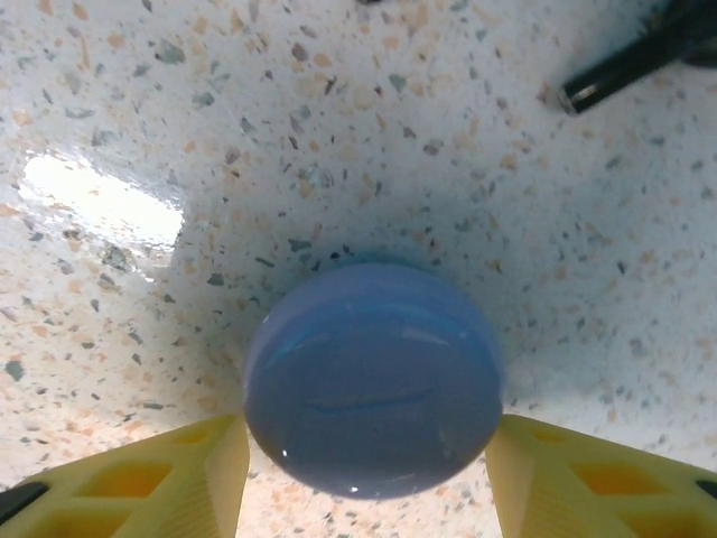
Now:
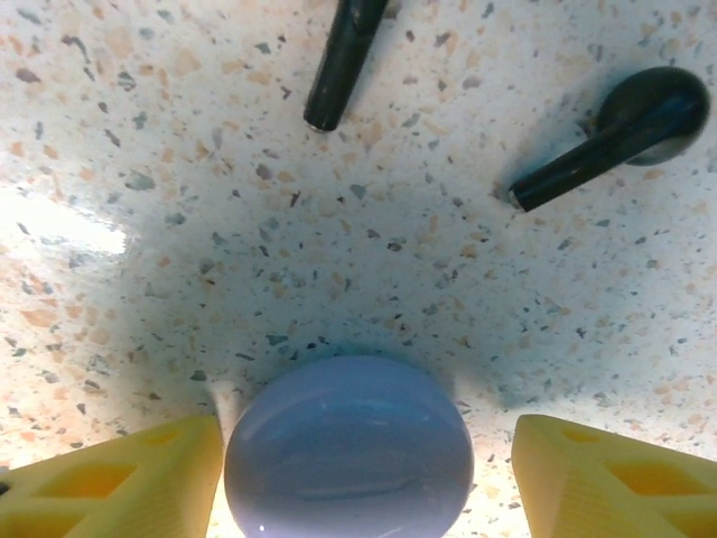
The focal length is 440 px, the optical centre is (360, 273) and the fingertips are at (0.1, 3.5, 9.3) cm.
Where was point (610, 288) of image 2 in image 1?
[657, 219]
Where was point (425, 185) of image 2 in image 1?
[468, 81]
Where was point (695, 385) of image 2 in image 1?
out of view
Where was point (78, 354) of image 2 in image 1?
[95, 244]
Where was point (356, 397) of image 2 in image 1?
[381, 301]
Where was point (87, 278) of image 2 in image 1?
[110, 159]
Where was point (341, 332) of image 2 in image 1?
[367, 242]
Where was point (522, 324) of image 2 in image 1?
[560, 251]
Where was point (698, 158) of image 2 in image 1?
out of view
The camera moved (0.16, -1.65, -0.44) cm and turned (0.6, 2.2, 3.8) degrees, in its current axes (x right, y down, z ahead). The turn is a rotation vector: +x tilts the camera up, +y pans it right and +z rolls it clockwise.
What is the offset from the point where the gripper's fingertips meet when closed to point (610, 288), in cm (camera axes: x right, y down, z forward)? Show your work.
Match in image 1: (657, 219)
Lens distortion: small
Without the rotation = (657, 219) rotated by (-0.6, -2.2, -3.8) degrees = (629, 206)
Parallax in y = 206 − 288 = -82 px
Pixels from centre = 206 − 273 = -67 px
Depth = (focal length × move down − pixels from centre × move ahead) / parallax = (440 × (-1.65) − (-67) × (-0.44)) / (-82) = (-726 − 29.48) / (-82) = -755.48 / (-82) = 9.2 cm
Right of the camera = (x − centre x) × depth / focal length = (610 − 360) × 9.2 / 440 = 5.2 cm
Down from the camera = (y − centre y) × depth / focal length = (288 − 273) × 9.2 / 440 = 0.3 cm
Offset = (right, down, depth) − fingertips = (5.2, 0.3, 9.2) − (0.1, 3.5, 9.3) = (5.1, -3.2, -0.1) cm
Between the fingers? no
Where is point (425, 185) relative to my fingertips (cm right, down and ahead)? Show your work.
Match in image 1: (468, 81)
Lens distortion: small
Without the rotation = (468, 81) rotated by (-0.6, -2.2, -3.8) degrees = (437, 82)
Parallax in y = 82 − 185 = -103 px
Pixels from centre = 82 − 273 = -191 px
Depth = (focal length × move down − pixels from centre × move ahead) / parallax = (440 × (-1.65) − (-191) × (-0.44)) / (-103) = (-726 − 84.04) / (-103) = -810.04 / (-103) = 7.9 cm
Right of the camera = (x − centre x) × depth / focal length = (425 − 360) × 7.9 / 440 = 1.2 cm
Down from the camera = (y − centre y) × depth / focal length = (185 − 273) × 7.9 / 440 = -1.6 cm
Offset = (right, down, depth) − fingertips = (1.2, -1.6, 7.9) − (0.1, 3.5, 9.3) = (1.1, -5.1, -1.4) cm
Between the fingers? no
